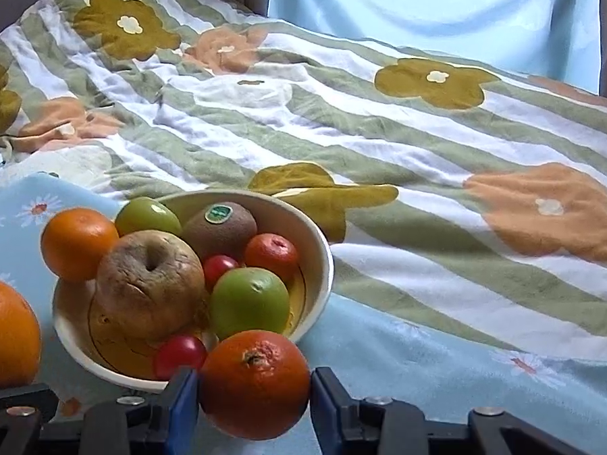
With a barrier placed midway between the kiwi at <221, 226> and the small orange at <80, 244>, which side of it in the image, right or left, would the arm reach to grab the small orange at <80, 244>? -> left
Were the wrist camera rolled upside down about its lens axis, would the kiwi at <221, 226> show up to the left or right of the small orange at <80, 244>? -> left
In a top-bottom mirrored copy of this photo, which side shows the wrinkled apple at <150, 283>, left or right? -> left
